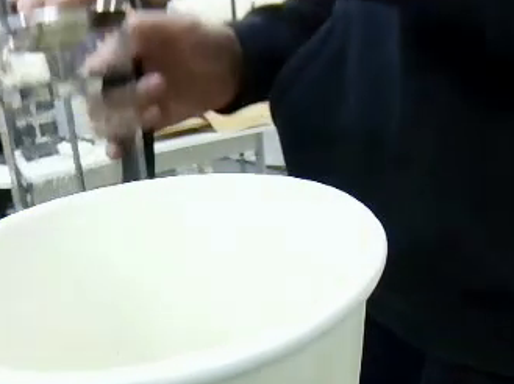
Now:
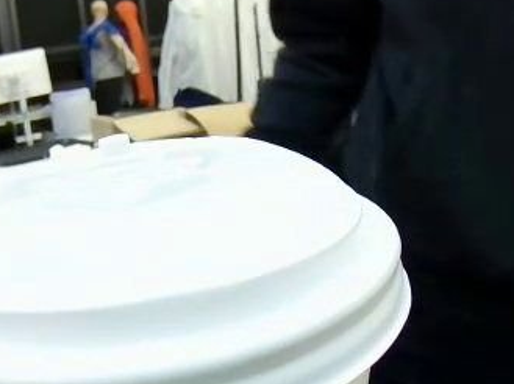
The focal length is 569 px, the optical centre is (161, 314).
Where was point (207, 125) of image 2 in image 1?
[212, 122]
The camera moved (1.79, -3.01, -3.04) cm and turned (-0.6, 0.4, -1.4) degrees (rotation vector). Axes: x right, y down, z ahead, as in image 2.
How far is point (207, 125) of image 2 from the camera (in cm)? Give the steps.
Match in image 1: (212, 122)
Lens distortion: too large to triangulate
Estimated depth ≈ 174.1 cm
